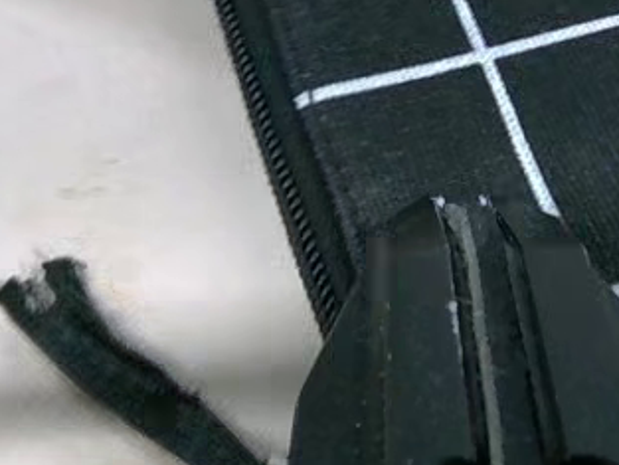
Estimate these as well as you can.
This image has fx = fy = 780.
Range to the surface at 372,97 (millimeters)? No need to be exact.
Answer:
106 mm.
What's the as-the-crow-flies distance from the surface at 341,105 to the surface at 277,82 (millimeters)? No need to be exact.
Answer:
10 mm.
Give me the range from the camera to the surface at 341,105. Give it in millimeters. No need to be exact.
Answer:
106 mm.
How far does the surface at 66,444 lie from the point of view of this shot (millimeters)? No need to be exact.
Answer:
99 mm.
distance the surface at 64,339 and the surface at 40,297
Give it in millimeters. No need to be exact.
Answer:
7 mm.
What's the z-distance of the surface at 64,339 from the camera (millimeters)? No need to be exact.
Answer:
103 mm.
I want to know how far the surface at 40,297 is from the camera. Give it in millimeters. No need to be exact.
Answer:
106 mm.
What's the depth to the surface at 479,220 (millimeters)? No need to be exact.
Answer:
91 mm.
